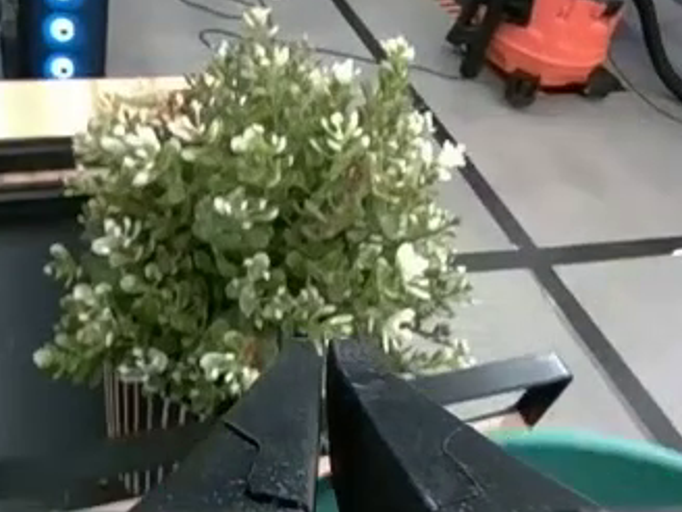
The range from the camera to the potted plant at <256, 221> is 22.7 cm.
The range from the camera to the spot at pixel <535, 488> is 6.6 cm.
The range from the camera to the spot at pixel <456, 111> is 249.8 cm.
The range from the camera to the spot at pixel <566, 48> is 257.4 cm.
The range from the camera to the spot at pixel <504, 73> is 269.9 cm.
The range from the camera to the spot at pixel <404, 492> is 6.9 cm.
